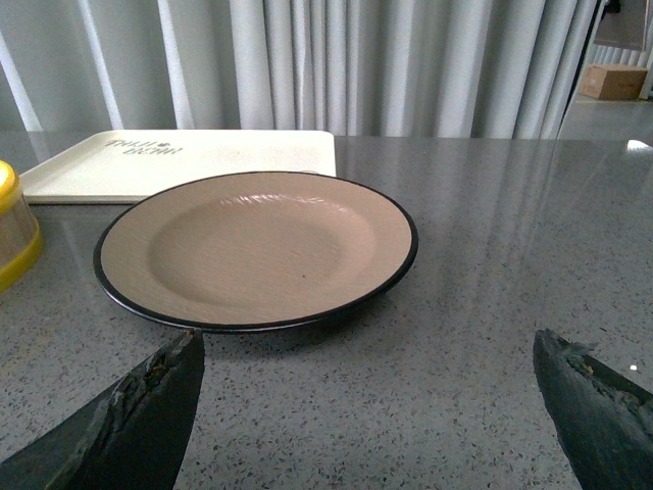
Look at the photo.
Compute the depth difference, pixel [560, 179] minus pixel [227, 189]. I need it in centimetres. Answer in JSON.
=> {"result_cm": 16.1}
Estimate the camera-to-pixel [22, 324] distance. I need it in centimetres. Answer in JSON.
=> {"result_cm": 28.5}
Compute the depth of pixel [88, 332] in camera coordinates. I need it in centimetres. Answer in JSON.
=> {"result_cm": 27.7}
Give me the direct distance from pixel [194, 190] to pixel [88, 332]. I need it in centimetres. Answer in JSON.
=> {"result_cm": 14.6}
